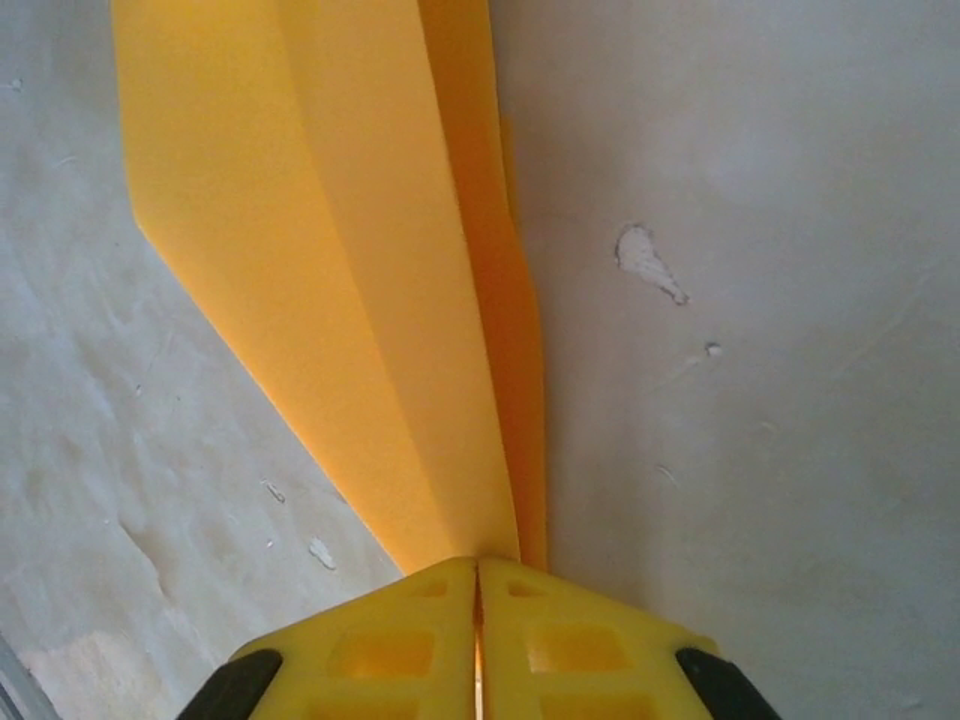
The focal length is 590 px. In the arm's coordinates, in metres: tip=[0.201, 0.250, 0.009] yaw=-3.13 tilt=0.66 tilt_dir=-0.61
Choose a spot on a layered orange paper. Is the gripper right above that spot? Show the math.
Layered orange paper: at (311, 143)
Going straight down, the gripper lands at: (489, 585)
Offset right in the picture ≈ -0.032 m
Offset up in the picture ≈ 0.073 m
Picture right, in the arm's axes = (cos(yaw), sin(yaw)) = (cos(-3.13), sin(-3.13)) = (-1.000, -0.012)
Picture up, in the arm's axes = (-sin(yaw), cos(yaw)) = (0.012, -1.000)
Move = offset right · picture right + offset up · picture up = -0.032 · (-1.000, -0.012) + 0.073 · (0.012, -1.000) = (0.033, -0.073) m
Goal = tip + move = (0.201, 0.250) + (0.033, -0.073) = (0.234, 0.177) m
Distance to move = √(0.033² + (-0.073)²) = 0.080 m
Lined up (within 0.02 m)? 0.080 ≥ 0.02, so no
